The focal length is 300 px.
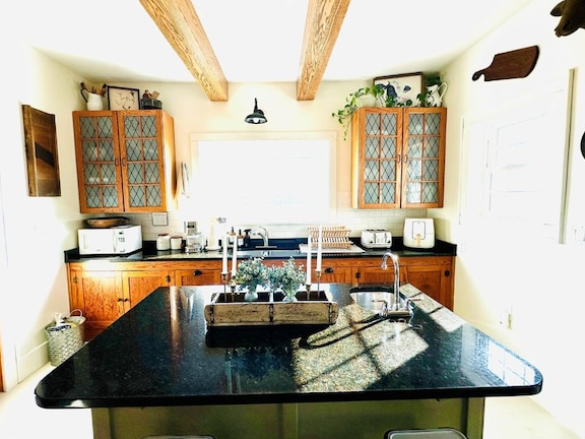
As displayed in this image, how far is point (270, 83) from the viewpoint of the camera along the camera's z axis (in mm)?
3279

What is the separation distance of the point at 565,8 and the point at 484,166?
1.70 m

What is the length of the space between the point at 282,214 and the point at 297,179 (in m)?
0.44

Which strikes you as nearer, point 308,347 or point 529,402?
point 308,347

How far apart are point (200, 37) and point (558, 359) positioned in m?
3.17

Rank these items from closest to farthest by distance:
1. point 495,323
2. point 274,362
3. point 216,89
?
point 274,362, point 495,323, point 216,89

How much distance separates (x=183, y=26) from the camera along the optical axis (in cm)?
180

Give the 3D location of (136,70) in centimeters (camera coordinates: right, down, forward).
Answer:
(-153, -145, 284)

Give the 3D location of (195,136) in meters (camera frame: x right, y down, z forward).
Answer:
(-1.09, -0.92, 3.28)

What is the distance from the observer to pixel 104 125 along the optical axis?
2938 mm

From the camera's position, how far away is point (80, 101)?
300cm

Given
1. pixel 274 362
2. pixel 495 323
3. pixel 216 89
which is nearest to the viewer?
pixel 274 362

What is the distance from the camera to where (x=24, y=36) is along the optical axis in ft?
7.35

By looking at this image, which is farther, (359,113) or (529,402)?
(359,113)

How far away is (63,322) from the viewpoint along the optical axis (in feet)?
8.68

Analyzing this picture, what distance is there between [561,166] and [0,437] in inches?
152

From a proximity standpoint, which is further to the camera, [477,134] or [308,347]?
[477,134]

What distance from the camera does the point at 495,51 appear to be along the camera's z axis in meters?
2.39

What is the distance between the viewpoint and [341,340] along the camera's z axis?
4.15 ft

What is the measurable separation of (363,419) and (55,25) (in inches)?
123

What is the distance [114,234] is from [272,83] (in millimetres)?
2294

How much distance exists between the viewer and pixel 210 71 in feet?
8.30

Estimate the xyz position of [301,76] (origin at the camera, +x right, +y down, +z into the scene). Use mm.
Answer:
(75, -1326, 2760)
